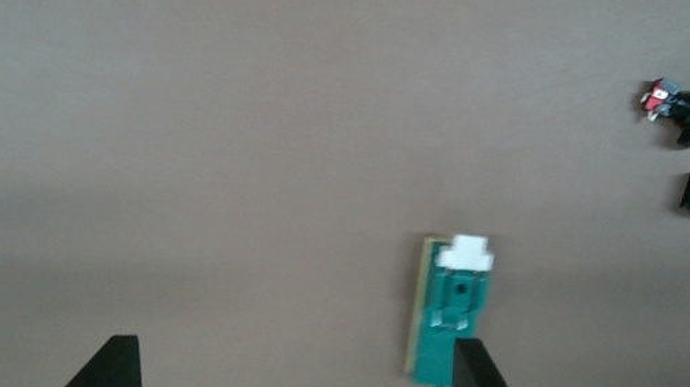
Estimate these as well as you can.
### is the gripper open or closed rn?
open, jaws wide apart

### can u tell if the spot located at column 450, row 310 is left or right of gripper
Right

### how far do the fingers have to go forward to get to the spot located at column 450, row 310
0.254m

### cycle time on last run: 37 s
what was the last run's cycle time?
The last run's cycle time was 37 s.

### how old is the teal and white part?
can't tell from the photo

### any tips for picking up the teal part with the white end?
Grip it gently across its narrow sides and keep clear of the white end.

